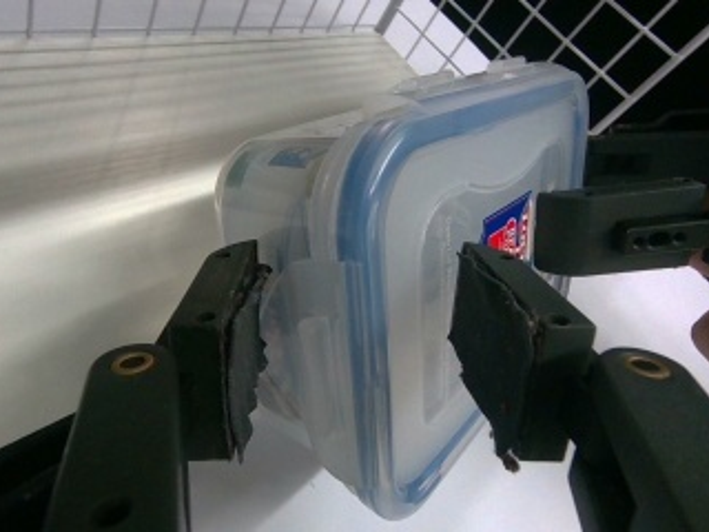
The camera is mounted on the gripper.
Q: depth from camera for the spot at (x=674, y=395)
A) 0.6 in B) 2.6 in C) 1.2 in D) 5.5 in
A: B)
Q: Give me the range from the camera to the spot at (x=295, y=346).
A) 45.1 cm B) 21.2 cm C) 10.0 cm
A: C)
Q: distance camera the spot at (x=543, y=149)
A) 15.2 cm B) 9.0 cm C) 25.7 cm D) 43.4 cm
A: A)
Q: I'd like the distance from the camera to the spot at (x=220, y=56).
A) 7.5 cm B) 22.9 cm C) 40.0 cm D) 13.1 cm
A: B)
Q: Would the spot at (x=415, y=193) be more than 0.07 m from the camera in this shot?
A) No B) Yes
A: B)
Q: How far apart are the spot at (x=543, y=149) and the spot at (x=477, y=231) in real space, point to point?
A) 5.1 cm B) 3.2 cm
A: A)
